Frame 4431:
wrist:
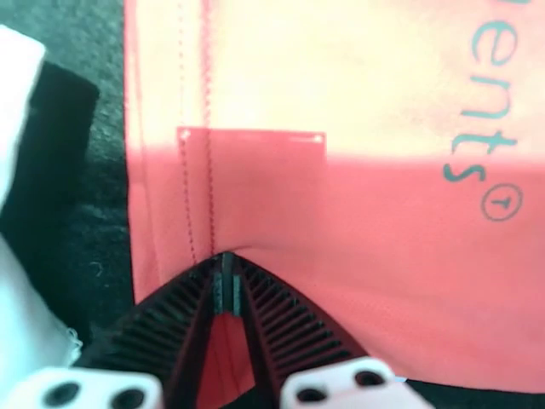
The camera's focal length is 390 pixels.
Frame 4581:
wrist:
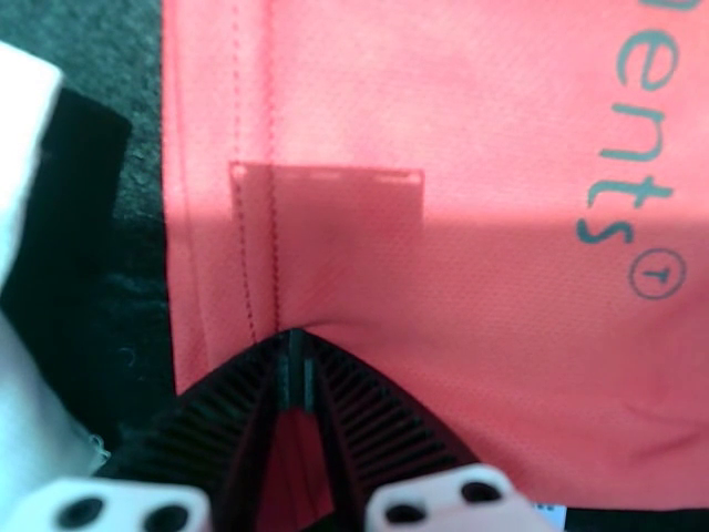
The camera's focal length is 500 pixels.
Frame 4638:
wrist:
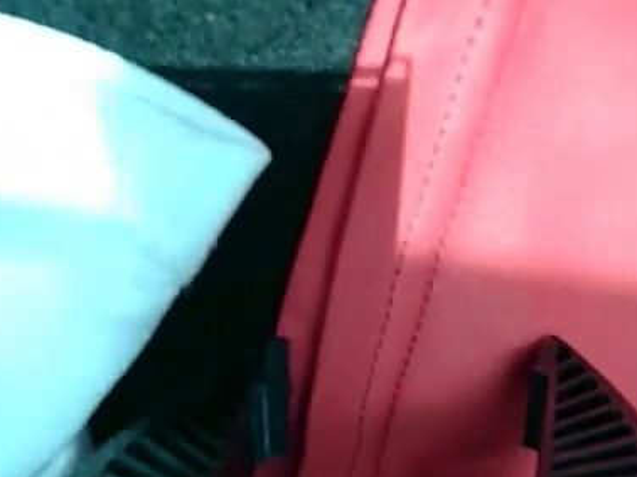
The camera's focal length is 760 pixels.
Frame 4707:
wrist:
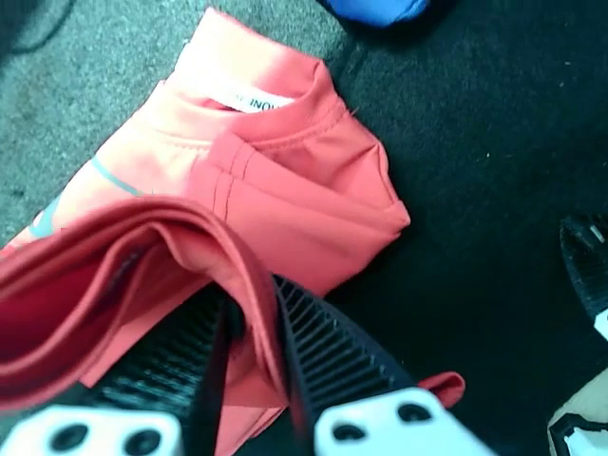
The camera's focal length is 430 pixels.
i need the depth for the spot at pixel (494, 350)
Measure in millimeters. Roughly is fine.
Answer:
201 mm
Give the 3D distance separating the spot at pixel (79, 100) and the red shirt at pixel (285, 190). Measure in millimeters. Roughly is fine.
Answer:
104 mm
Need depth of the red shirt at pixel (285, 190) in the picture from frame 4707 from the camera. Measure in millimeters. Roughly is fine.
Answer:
171 mm
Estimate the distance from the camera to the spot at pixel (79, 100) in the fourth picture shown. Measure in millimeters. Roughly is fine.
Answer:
194 mm
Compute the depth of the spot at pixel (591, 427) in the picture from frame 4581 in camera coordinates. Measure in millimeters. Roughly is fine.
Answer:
139 mm
